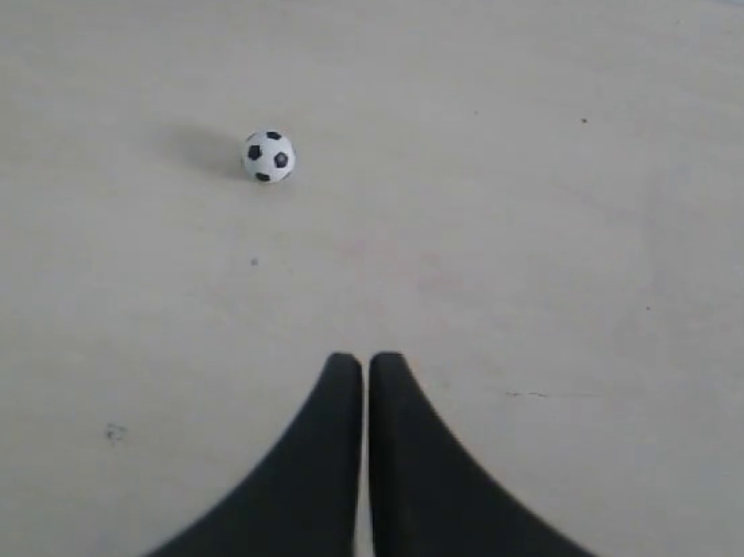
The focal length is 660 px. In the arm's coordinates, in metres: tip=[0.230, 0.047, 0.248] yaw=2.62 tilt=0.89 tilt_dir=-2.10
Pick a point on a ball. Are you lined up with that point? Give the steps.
Ball: pixel (267, 150)
Spot straight below the gripper: (350, 539)
Gap right in the picture ≈ -0.062 m
Gap up in the picture ≈ 0.225 m
Picture right, in the arm's axes = (cos(yaw), sin(yaw)) = (cos(2.62), sin(2.62)) = (-0.867, 0.498)
Picture up, in the arm's axes = (-sin(yaw), cos(yaw)) = (-0.498, -0.867)
Move = gap right · picture right + gap up · picture up = -0.062 · (-0.867, 0.498) + 0.225 · (-0.498, -0.867) = (-0.058, -0.226) m
Goal = tip + move = (0.230, 0.047) + (-0.058, -0.226) = (0.172, -0.179) m
Distance to move = √((-0.058)² + (-0.226)²) = 0.233 m
Lined up (within 0.02 m)? 0.233 ≥ 0.02, so no
